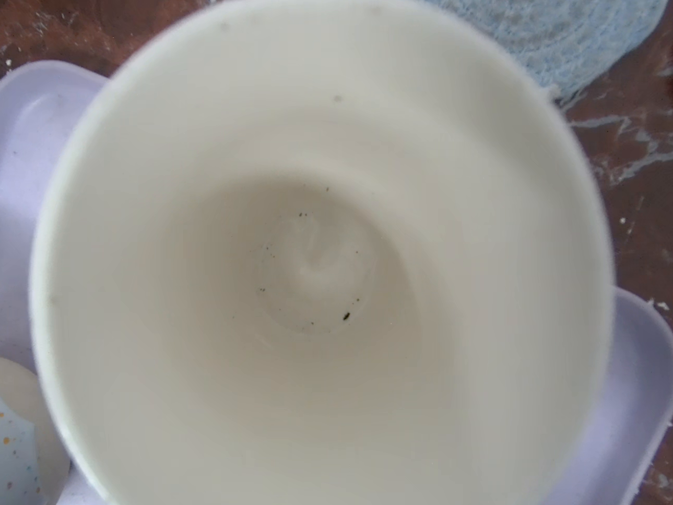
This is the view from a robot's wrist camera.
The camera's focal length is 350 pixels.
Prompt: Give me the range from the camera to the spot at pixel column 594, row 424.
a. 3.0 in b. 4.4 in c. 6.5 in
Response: c

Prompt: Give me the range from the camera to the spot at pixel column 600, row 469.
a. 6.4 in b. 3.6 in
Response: a

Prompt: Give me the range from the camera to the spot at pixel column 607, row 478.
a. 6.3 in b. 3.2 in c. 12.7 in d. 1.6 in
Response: a

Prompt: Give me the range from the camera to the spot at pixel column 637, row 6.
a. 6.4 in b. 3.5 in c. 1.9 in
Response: a

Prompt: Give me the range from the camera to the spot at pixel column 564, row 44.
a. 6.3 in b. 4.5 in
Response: a

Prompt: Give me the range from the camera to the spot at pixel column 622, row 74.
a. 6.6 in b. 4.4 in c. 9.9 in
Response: a

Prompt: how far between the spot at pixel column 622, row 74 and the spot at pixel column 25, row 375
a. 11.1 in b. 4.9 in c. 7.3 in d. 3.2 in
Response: a

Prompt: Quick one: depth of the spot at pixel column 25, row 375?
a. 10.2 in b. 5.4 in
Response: b

